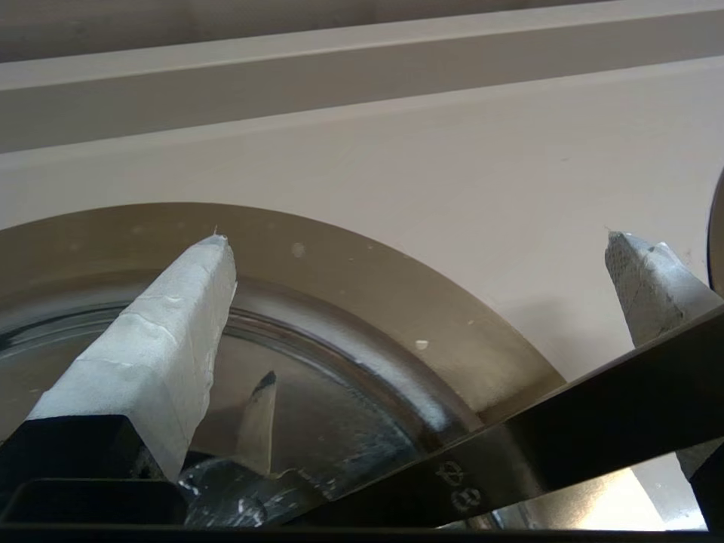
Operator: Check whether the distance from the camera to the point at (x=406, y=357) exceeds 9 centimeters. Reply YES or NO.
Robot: YES.
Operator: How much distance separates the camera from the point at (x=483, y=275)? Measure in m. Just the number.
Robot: 0.185
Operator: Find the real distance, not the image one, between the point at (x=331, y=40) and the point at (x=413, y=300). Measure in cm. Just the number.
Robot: 11.7
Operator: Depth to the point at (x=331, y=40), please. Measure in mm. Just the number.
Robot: 206
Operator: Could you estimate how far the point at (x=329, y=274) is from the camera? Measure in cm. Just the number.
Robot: 17.2
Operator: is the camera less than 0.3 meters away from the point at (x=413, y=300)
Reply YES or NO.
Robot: YES.
